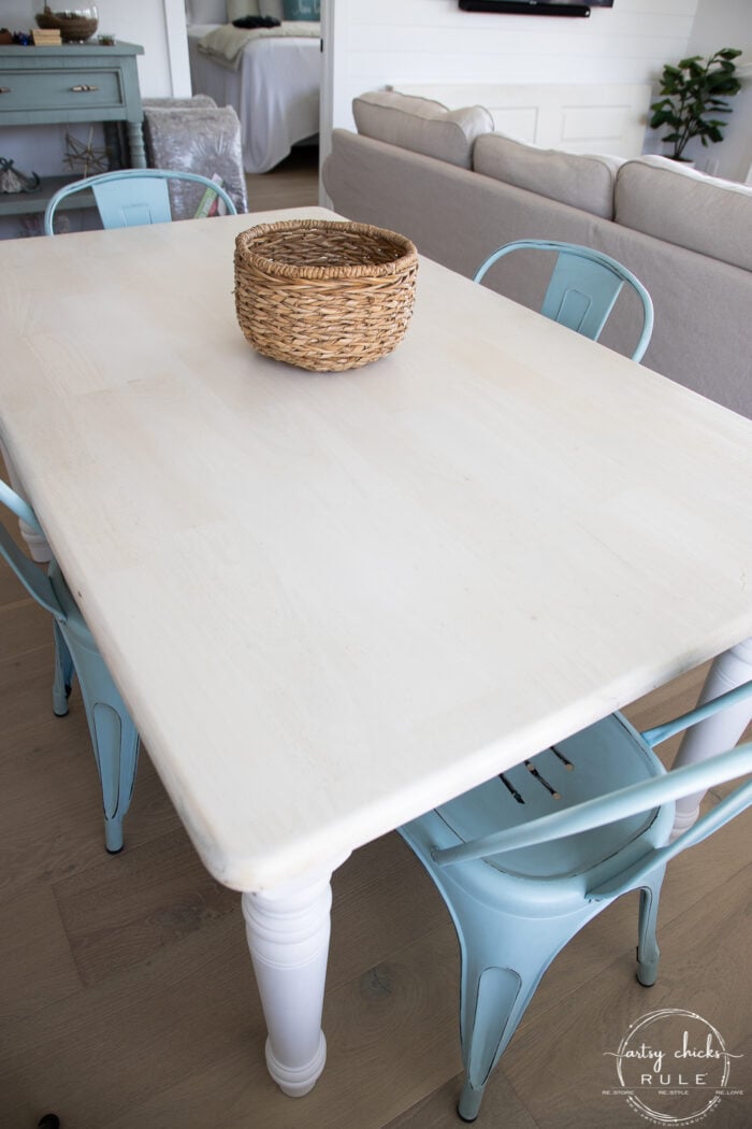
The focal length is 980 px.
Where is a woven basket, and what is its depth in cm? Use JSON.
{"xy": [322, 291], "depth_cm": 172.9}
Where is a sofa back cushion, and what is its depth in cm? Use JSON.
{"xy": [549, 172], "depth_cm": 321.7}
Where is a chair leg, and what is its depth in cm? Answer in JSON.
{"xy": [106, 737], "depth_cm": 184.9}
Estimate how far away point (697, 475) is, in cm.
166.1
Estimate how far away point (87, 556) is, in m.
1.44
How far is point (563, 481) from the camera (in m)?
1.63
